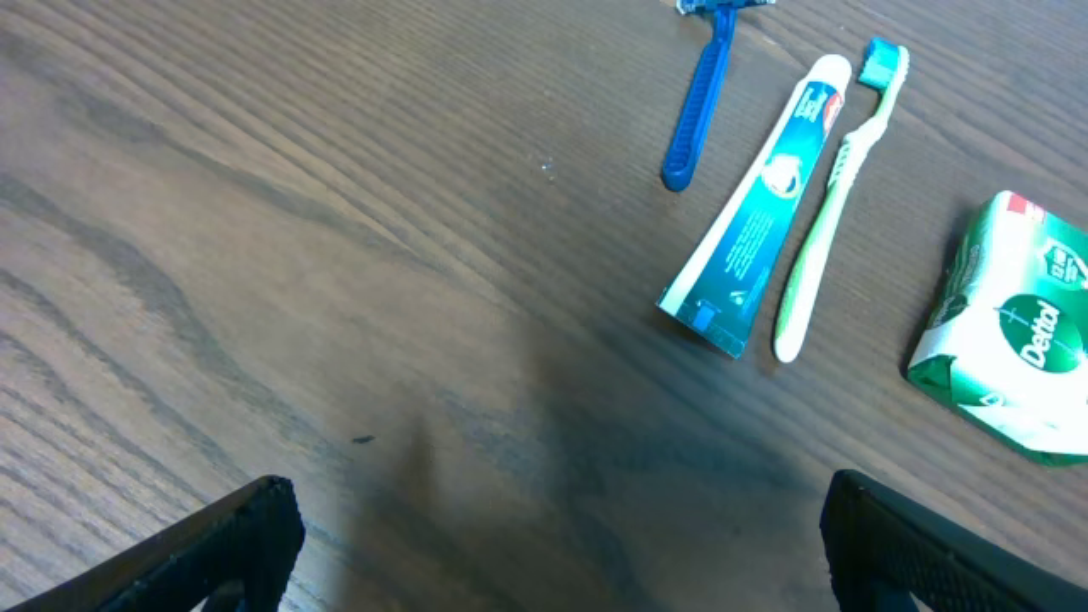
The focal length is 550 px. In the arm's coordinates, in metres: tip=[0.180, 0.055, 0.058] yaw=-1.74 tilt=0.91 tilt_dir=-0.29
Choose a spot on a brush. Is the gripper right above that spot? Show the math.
Brush: pixel (886, 67)
Going straight down, the gripper lands at: (508, 529)
Error right in the image ≈ 0.167 m
Error up in the image ≈ 0.199 m
Image right, in the arm's axes = (cos(yaw), sin(yaw)) = (cos(-1.74), sin(-1.74)) = (-0.168, -0.986)
Image up, in the arm's axes = (-sin(yaw), cos(yaw)) = (0.986, -0.168)
Move = error right × image right + error up × image up = 0.167 × (-0.168, -0.986) + 0.199 × (0.986, -0.168) = (0.168, -0.198) m
New position = tip + move = (0.180, 0.055) + (0.168, -0.198) = (0.348, -0.143) m
Length of the move = √(0.168² + (-0.198)²) = 0.260 m
Lined up (within 0.02 m)? 0.260 ≥ 0.02, so no
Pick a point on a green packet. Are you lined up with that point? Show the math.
Green packet: pixel (998, 362)
Going straight down, the gripper lands at: (508, 529)
Error right in the image ≈ 0.152 m
Error up in the image ≈ 0.048 m
Image right, in the arm's axes = (cos(yaw), sin(yaw)) = (cos(-1.74), sin(-1.74)) = (-0.168, -0.986)
Image up, in the arm's axes = (-sin(yaw), cos(yaw)) = (0.986, -0.168)
Move = error right × image right + error up × image up = 0.152 × (-0.168, -0.986) + 0.048 × (0.986, -0.168) = (0.022, -0.158) m
New position = tip + move = (0.180, 0.055) + (0.022, -0.158) = (0.202, -0.103) m
Length of the move = √(0.022² + (-0.158)²) = 0.160 m
Lined up (within 0.02 m)? 0.160 ≥ 0.02, so no
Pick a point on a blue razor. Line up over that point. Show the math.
Blue razor: pixel (692, 126)
Going straight down, the gripper lands at: (508, 529)
Error right in the image ≈ 0.070 m
Error up in the image ≈ 0.154 m
Image right, in the arm's axes = (cos(yaw), sin(yaw)) = (cos(-1.74), sin(-1.74)) = (-0.168, -0.986)
Image up, in the arm's axes = (-sin(yaw), cos(yaw)) = (0.986, -0.168)
Move = error right × image right + error up × image up = 0.070 × (-0.168, -0.986) + 0.154 × (0.986, -0.168) = (0.140, -0.095) m
New position = tip + move = (0.180, 0.055) + (0.140, -0.095) = (0.320, -0.040) m
Length of the move = √(0.140² + (-0.095)²) = 0.169 m
Already lined up (within 0.02 m)? 0.169 ≥ 0.02, so no
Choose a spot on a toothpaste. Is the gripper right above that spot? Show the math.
Toothpaste: pixel (711, 298)
Going straight down, the gripper lands at: (508, 529)
Error right in the image ≈ 0.067 m
Error up in the image ≈ 0.073 m
Image right, in the arm's axes = (cos(yaw), sin(yaw)) = (cos(-1.74), sin(-1.74)) = (-0.168, -0.986)
Image up, in the arm's axes = (-sin(yaw), cos(yaw)) = (0.986, -0.168)
Move = error right × image right + error up × image up = 0.067 × (-0.168, -0.986) + 0.073 × (0.986, -0.168) = (0.061, -0.078) m
New position = tip + move = (0.180, 0.055) + (0.061, -0.078) = (0.241, -0.023) m
Length of the move = √(0.061² + (-0.078)²) = 0.099 m
Lined up (within 0.02 m)? 0.099 ≥ 0.02, so no
